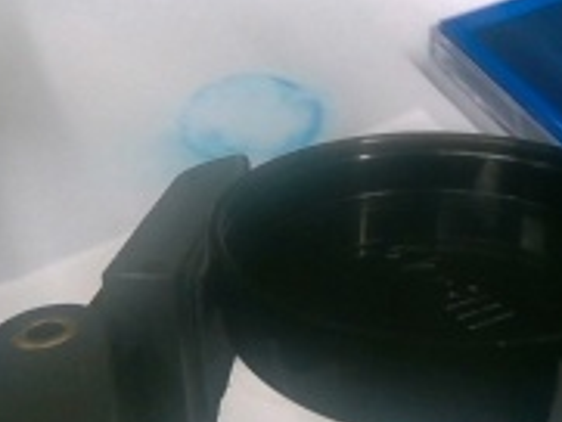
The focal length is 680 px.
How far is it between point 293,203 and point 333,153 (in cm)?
1.2

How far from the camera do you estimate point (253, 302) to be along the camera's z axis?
78 mm

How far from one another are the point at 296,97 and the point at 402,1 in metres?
0.073

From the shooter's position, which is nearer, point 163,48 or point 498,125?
point 498,125

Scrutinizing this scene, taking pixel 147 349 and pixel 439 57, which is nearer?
pixel 147 349

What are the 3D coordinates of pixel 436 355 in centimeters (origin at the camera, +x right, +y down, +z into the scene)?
(1.6, 1.4, 6.7)

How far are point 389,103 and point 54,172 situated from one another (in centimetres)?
11.3

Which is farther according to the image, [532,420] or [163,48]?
[163,48]

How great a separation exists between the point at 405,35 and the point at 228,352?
19.8 centimetres

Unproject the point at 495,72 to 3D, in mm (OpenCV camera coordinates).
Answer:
(71, -46, 215)

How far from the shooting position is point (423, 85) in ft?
0.780

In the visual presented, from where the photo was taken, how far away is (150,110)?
0.243 metres

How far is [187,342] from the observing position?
0.077 metres

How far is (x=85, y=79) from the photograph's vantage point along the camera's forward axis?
0.258 m

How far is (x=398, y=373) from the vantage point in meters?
0.069

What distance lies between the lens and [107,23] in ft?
0.923

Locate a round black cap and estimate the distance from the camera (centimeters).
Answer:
(461, 268), 11.1 centimeters

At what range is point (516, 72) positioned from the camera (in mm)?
215
